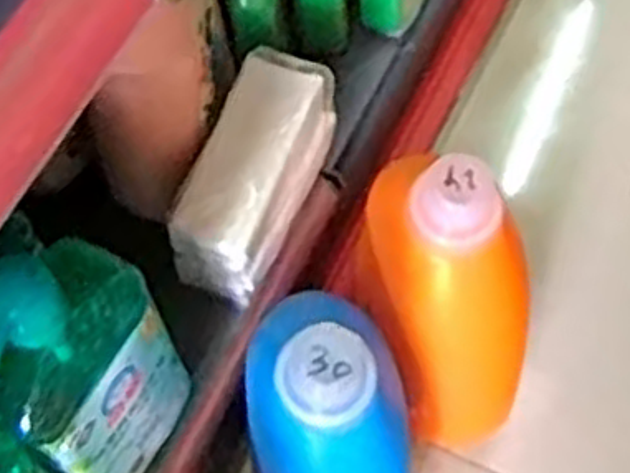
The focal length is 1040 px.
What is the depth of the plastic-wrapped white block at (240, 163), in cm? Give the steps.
Opposite edges: (309, 62), (197, 288)
Physical span: about 16.9 cm
Span in pixels = sqrt((309 - 197)^2 + (288 - 62)^2) = 252 px
Distance = focal length * physical span / span in pixels = 1040 * 16.9 / 252 = 69.7 cm
